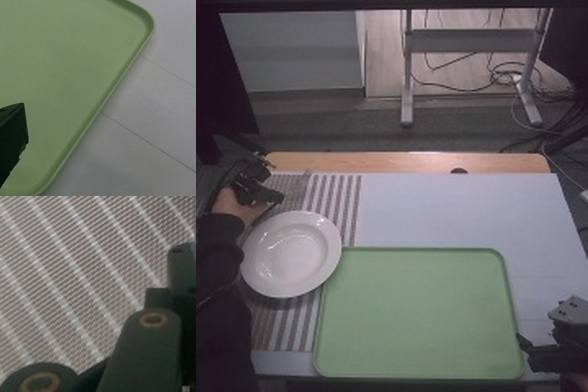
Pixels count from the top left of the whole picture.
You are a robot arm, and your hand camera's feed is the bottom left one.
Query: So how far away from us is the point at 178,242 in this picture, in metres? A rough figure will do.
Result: 0.14 m
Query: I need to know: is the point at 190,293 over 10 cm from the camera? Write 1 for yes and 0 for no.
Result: 0
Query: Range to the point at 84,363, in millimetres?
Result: 138 mm
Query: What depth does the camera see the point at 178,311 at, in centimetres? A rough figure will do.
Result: 8 cm
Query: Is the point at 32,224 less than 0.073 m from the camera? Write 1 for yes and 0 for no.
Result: 0
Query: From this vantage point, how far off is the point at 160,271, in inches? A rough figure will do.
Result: 5 in
